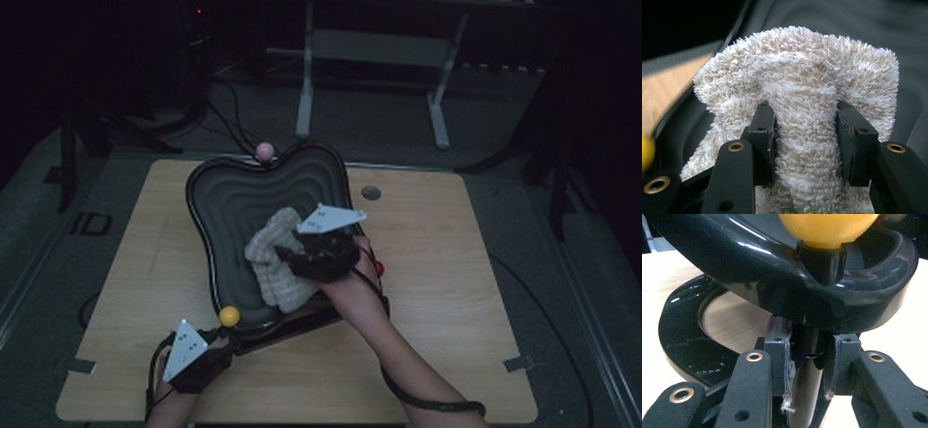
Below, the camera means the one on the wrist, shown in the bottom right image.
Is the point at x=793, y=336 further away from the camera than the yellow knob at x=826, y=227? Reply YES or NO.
YES
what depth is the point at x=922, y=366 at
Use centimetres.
about 18.0 centimetres
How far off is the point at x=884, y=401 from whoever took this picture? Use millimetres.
about 55 millimetres
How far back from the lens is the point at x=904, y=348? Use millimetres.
about 201 millimetres
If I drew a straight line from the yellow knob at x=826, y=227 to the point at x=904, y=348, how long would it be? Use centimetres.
about 19.5 centimetres
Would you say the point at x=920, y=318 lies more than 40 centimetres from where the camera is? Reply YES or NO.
NO
